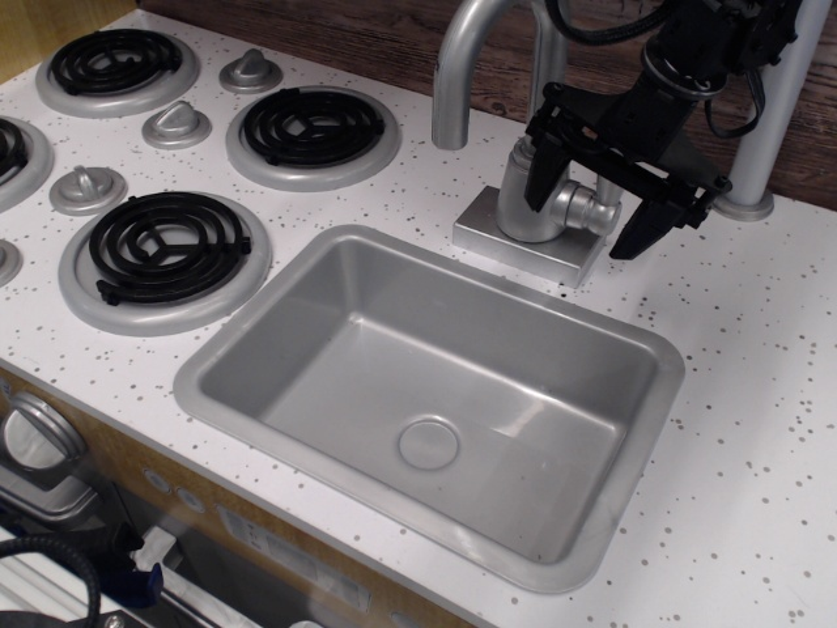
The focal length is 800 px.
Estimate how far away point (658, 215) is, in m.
0.398
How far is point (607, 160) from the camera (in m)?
0.402
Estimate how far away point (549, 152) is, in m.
0.401
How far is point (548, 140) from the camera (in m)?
0.397
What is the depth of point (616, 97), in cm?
40.3
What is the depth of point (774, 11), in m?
0.311
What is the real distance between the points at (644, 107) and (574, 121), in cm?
4.3
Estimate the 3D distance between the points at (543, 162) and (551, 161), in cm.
0.4
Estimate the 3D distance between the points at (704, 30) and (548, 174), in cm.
10.6
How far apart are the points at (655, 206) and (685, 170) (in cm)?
2.2
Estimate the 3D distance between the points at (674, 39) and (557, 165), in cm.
8.5
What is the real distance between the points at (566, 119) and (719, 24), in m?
0.092
